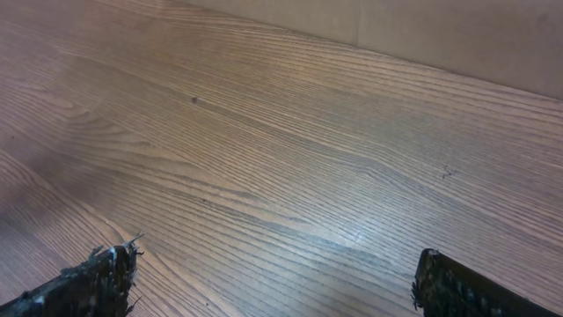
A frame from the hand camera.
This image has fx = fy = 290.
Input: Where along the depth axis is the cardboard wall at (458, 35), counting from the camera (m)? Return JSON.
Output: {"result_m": 0.324}
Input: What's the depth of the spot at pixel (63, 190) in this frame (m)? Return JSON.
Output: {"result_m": 0.425}
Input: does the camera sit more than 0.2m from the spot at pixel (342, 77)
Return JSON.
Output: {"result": true}
